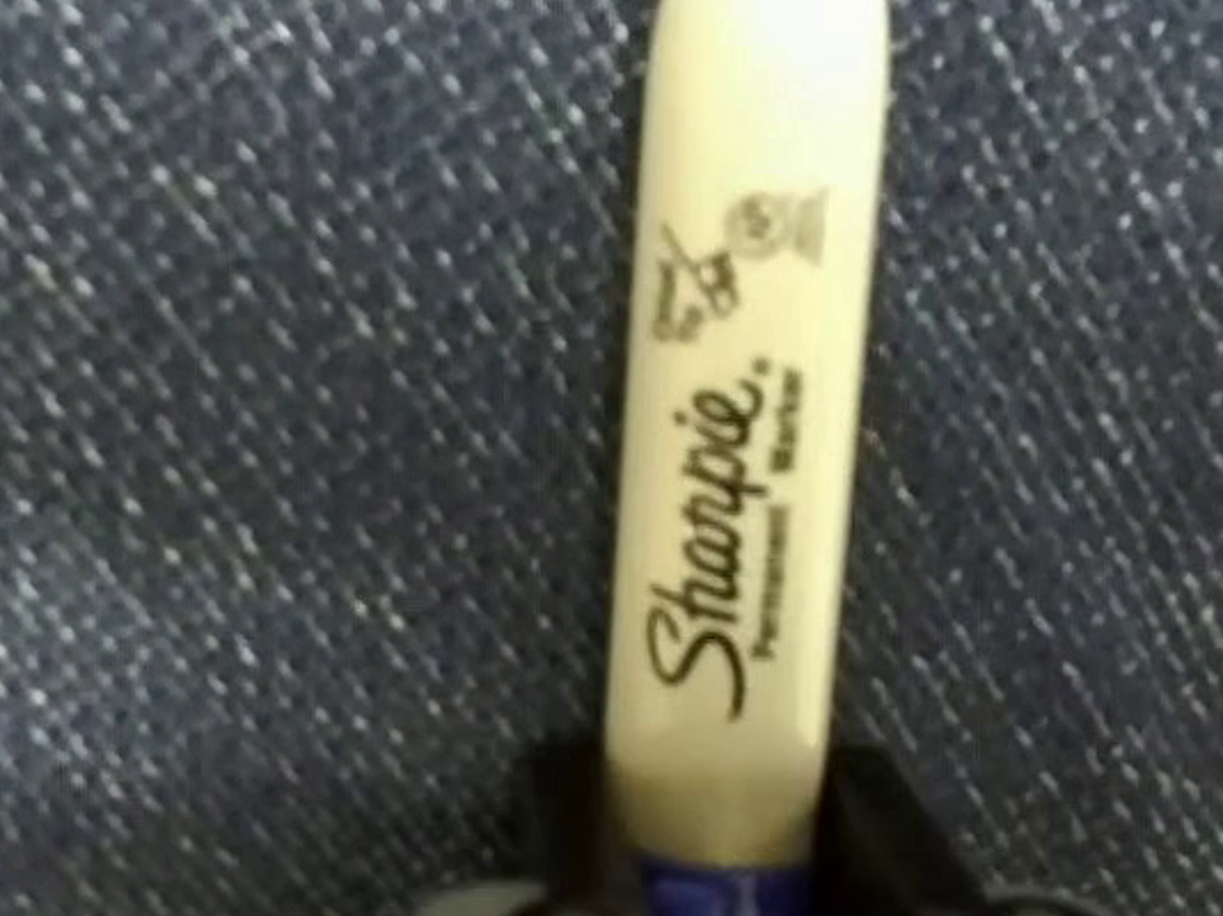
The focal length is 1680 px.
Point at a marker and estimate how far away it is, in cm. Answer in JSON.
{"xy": [766, 42], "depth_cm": 13.8}
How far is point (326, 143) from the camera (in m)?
0.151
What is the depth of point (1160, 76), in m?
0.146
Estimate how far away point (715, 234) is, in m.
0.143
